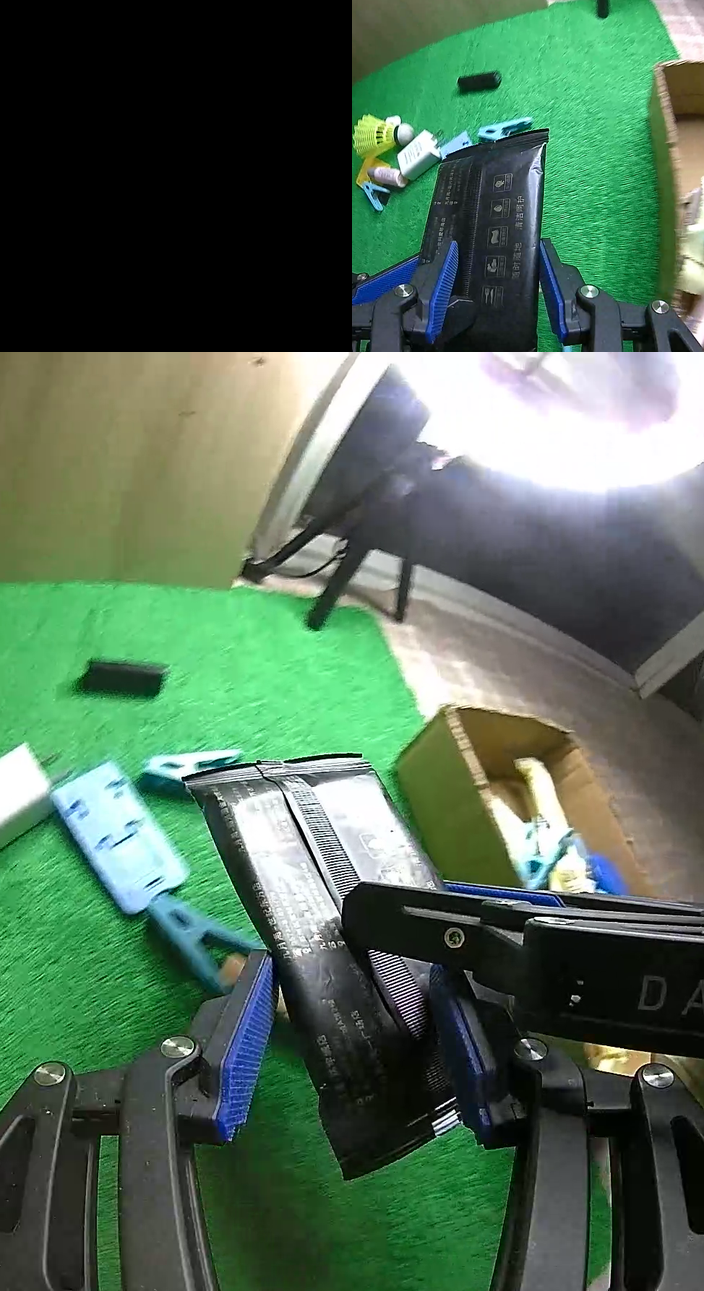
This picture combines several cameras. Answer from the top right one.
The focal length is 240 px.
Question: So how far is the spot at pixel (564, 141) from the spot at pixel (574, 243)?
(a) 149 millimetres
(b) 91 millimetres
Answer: b

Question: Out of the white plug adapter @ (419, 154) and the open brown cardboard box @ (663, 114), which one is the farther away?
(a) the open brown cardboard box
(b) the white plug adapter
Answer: b

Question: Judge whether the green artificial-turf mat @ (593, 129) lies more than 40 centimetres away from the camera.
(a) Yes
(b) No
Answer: b

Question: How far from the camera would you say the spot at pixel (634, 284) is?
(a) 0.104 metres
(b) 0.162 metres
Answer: b

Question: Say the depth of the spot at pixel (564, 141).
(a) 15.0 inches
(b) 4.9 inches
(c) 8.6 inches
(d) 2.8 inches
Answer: c

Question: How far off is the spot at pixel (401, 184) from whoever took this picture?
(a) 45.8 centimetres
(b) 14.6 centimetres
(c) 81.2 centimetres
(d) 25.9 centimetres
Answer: d

